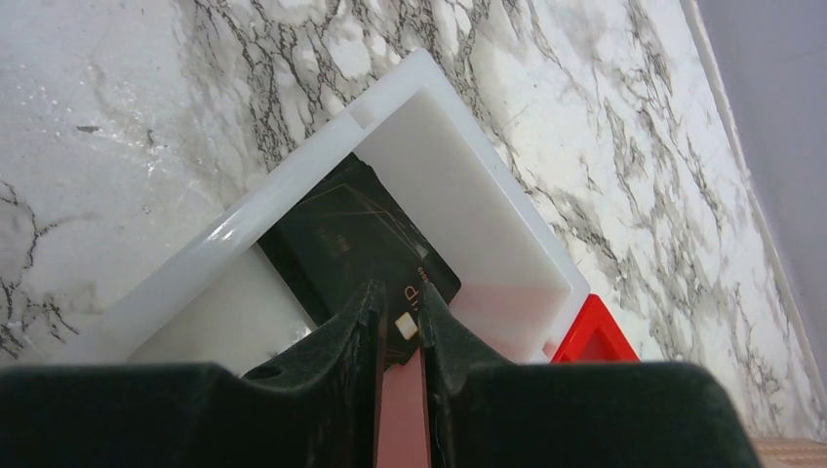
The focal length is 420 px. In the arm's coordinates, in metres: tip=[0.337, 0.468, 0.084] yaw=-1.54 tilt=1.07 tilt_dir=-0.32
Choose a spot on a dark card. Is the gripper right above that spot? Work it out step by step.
Dark card: pixel (345, 241)
Where the gripper would land: (335, 287)
Gap right in the picture ≈ -0.001 m
Gap up in the picture ≈ 0.021 m
Picture right, in the arm's axes = (cos(yaw), sin(yaw)) = (cos(-1.54), sin(-1.54)) = (0.031, -1.000)
Picture up, in the arm's axes = (-sin(yaw), cos(yaw)) = (1.000, 0.031)
Move = gap right × picture right + gap up × picture up = -0.001 × (0.031, -1.000) + 0.021 × (1.000, 0.031) = (0.021, 0.002) m
Target = tip + move = (0.337, 0.468) + (0.021, 0.002) = (0.358, 0.470) m
Distance to move = √(0.021² + 0.002²) = 0.021 m
Lined up (within 0.02 m)? 0.021 ≥ 0.02, so no
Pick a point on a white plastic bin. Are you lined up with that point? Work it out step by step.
White plastic bin: pixel (406, 127)
Where the gripper would land: (335, 287)
Gap right in the picture ≈ 0.004 m
Gap up in the picture ≈ 0.061 m
Picture right, in the arm's axes = (cos(yaw), sin(yaw)) = (cos(-1.54), sin(-1.54)) = (0.031, -1.000)
Picture up, in the arm's axes = (-sin(yaw), cos(yaw)) = (1.000, 0.031)
Move = gap right × picture right + gap up × picture up = 0.004 × (0.031, -1.000) + 0.061 × (1.000, 0.031) = (0.061, -0.002) m
Target = tip + move = (0.337, 0.468) + (0.061, -0.002) = (0.398, 0.466) m
Distance to move = √(0.061² + (-0.002)²) = 0.061 m
Lined up (within 0.02 m)? 0.061 ≥ 0.02, so no
